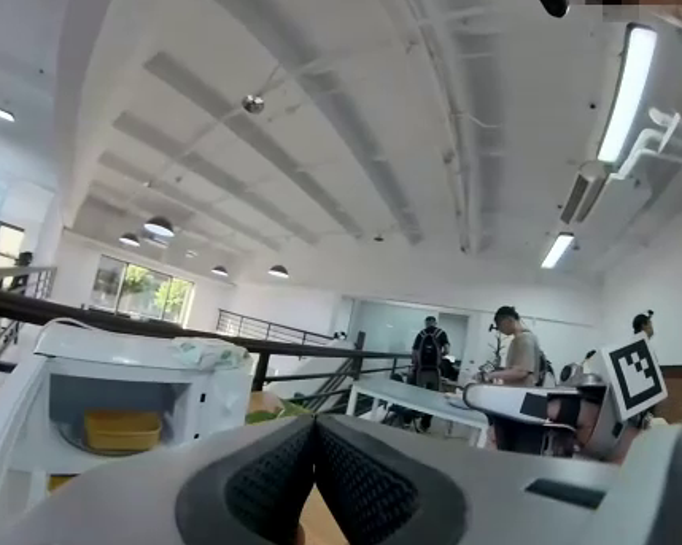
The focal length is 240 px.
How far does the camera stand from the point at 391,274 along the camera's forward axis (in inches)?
233.04

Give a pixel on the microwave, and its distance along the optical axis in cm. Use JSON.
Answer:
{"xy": [126, 386], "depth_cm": 42.0}

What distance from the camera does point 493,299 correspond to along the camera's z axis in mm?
4785

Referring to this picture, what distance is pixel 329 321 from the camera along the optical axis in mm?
6105

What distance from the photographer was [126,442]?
0.986 ft

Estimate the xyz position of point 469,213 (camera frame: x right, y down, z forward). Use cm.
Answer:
(207.6, -96.7, 371.0)

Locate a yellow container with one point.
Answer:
(123,429)

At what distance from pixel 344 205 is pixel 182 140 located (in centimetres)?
336.0

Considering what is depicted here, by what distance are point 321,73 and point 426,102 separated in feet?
3.783

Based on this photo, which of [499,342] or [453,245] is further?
[453,245]

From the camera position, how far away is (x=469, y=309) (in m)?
4.950

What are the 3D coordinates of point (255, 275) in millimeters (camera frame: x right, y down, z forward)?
(-2468, 67, 6668)

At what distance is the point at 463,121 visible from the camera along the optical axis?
222.1 centimetres

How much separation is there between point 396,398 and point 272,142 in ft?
12.511

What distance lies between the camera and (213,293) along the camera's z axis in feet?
20.060

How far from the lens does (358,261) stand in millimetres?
6301

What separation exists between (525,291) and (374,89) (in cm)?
468.6

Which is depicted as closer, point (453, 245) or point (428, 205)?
point (428, 205)

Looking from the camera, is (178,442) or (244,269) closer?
(178,442)
